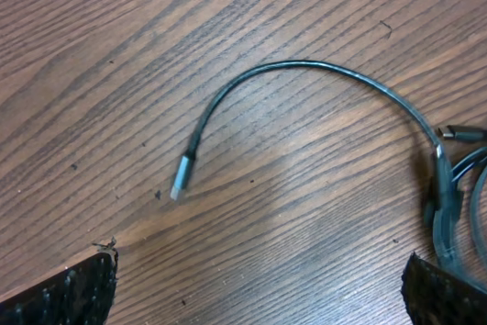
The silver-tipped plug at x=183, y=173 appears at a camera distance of 20 centimetres.
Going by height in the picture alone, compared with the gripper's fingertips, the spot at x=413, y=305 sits lower.
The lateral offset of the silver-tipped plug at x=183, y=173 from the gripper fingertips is 5 centimetres to the left.
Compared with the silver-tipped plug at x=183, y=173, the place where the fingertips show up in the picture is lower.
